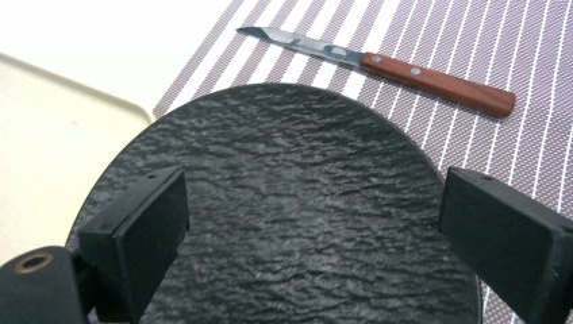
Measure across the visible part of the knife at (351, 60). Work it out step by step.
Real span ~ 20.5 cm
Opposite edges: (240, 28), (512, 108)
Apparent span = sqrt((512 - 240)**2 + (108 - 28)**2) = 284 px
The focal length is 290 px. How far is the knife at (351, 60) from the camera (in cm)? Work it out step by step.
Distance = focal length * real span / apparent span = 290 * 20.5 / 284 = 20.9 cm
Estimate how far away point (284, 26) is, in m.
0.242
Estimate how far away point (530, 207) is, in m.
0.068
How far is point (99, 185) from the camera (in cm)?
17.1
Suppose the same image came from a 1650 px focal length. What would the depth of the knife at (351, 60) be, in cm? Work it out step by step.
Distance = focal length * real span / apparent span = 1650 * 20.5 / 284 = 119.1 cm
